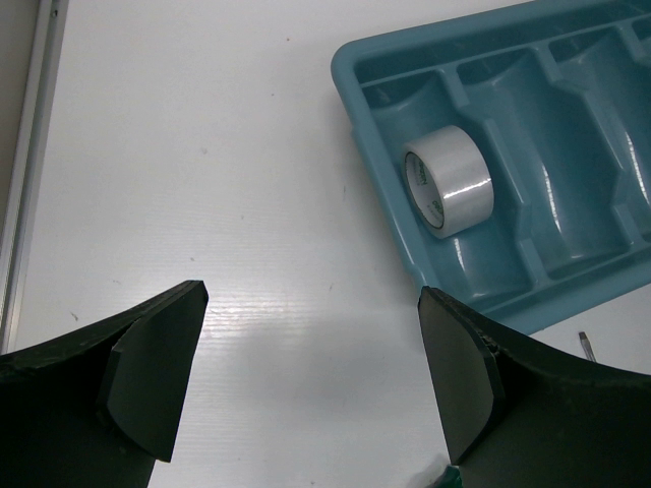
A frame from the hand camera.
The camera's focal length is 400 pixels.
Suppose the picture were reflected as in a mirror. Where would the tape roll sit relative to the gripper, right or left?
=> left
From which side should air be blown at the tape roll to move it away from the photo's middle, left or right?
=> left
